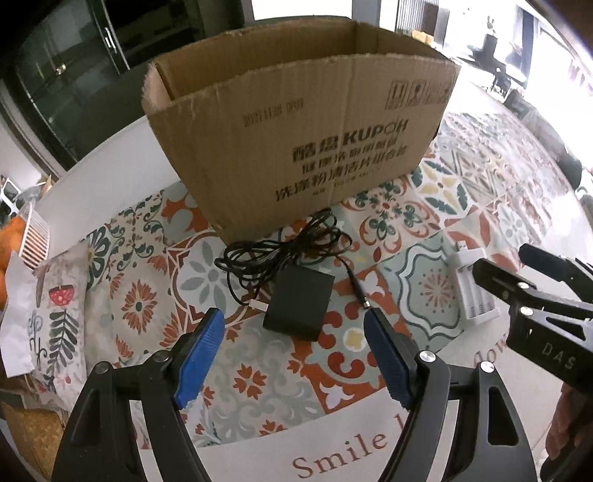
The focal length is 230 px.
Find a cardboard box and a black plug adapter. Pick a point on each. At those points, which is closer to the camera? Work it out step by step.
Cardboard box: at (274, 122), depth ~ 10.6 cm
Black plug adapter: at (301, 293), depth ~ 16.2 cm
Comparison: 10.6 < 16.2
Closer to the camera: cardboard box
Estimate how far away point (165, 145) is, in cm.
8.8
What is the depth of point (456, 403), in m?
0.134
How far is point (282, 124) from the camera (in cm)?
11.0
